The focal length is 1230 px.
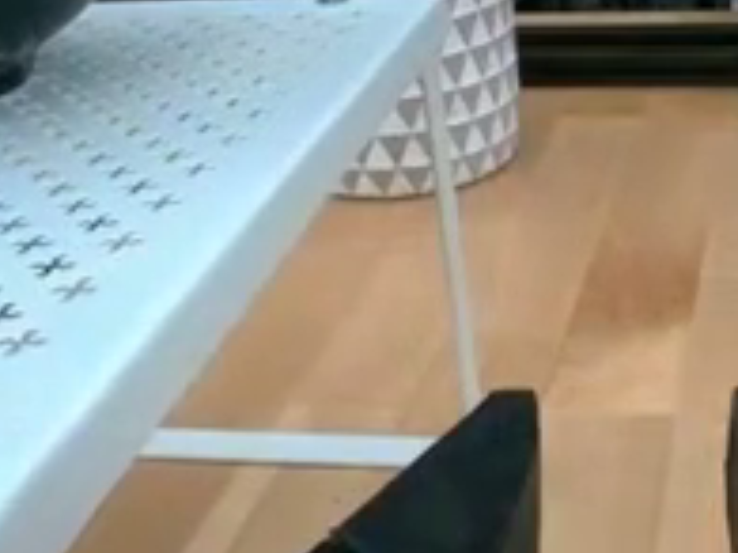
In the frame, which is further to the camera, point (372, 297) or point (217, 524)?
point (372, 297)

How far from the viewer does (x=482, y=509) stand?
0.079 m

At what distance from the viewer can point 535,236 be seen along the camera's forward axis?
54.8cm

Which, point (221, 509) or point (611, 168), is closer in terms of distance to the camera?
point (221, 509)

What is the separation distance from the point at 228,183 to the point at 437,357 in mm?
248

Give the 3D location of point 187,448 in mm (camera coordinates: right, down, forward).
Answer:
(-60, 58, 430)

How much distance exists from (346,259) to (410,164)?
73 millimetres

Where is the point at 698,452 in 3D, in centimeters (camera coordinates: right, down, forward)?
(10.6, 5.7, 38.7)

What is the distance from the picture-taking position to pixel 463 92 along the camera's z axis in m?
0.599

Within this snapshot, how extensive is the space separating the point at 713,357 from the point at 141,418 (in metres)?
0.308

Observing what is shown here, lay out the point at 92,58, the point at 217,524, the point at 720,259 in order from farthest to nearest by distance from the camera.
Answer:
1. the point at 720,259
2. the point at 217,524
3. the point at 92,58

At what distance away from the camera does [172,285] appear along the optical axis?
19.0 cm

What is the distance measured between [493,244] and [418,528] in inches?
18.60

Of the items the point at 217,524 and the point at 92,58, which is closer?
the point at 92,58

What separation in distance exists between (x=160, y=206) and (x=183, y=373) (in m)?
0.045

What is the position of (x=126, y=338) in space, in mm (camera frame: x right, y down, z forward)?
(-33, 8, 176)

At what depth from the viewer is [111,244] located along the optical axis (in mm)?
206

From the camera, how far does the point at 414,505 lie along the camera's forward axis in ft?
0.263

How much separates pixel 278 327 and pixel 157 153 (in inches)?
10.24

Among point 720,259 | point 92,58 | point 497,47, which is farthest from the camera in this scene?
point 497,47

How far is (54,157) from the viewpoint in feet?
0.824

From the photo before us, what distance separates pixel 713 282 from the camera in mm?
489

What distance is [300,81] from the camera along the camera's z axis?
28.1 centimetres
